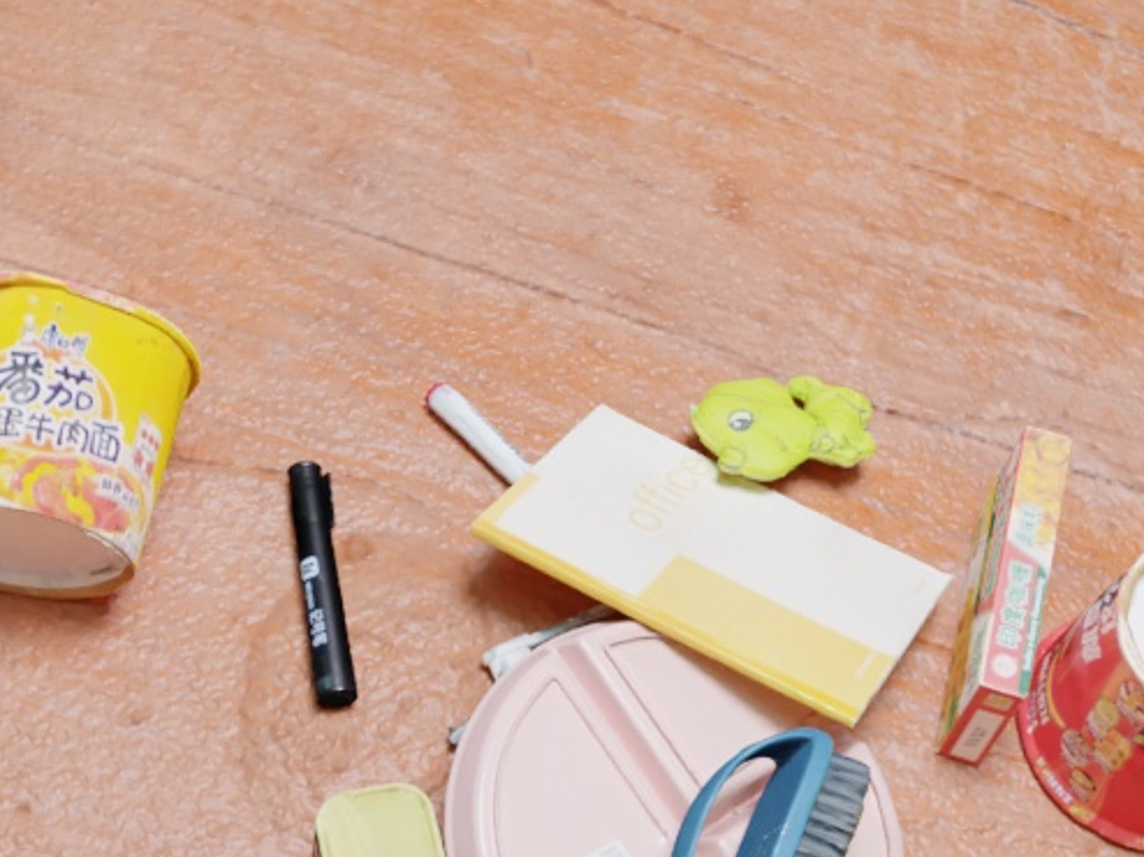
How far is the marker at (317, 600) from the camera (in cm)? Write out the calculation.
Edge pixels: (305, 461), (336, 709)
True span across the view: about 12.1 cm
Apparent span = sqrt((336 - 305)^2 + (709 - 461)^2) = 250 px
Focal length: about 2120 px
Depth = focal length * true span / apparent span = 2120 * 12.1 / 250 = 102.6 cm
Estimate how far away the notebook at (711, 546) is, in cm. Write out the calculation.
Edge pixels: (512, 476), (895, 666)
True span across the view: about 20.9 cm
Apparent span = sqrt((895 - 512)^2 + (666 - 476)^2) = 428 px
Depth = focal length * true span / apparent span = 2120 * 20.9 / 428 = 103.5 cm
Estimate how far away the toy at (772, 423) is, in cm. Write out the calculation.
Edge pixels: (692, 430), (872, 414)
True span across the view: about 9.5 cm
Apparent span = sqrt((872 - 692)^2 + (430 - 414)^2) = 181 px
Depth = focal length * true span / apparent span = 2120 * 9.5 / 181 = 111.3 cm
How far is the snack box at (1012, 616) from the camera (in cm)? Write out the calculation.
Edge pixels: (1040, 429), (974, 763)
True span across the view: about 17.0 cm
Apparent span = sqrt((1040 - 974)^2 + (763 - 429)^2) = 340 px
Depth = focal length * true span / apparent span = 2120 * 17.0 / 340 = 106.0 cm
